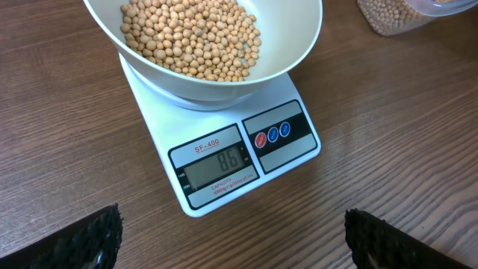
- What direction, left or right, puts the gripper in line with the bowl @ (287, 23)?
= right
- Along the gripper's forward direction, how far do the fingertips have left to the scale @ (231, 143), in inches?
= 5.0
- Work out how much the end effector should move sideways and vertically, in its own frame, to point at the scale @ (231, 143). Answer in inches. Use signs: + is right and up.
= (-0.3, -1.3)
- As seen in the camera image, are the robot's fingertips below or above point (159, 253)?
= above
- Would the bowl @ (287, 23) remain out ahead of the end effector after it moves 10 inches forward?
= no
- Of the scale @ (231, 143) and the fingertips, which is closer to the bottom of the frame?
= the fingertips
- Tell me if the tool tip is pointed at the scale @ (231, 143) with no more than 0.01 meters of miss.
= no
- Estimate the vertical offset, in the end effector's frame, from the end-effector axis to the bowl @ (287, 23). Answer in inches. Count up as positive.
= 2.6
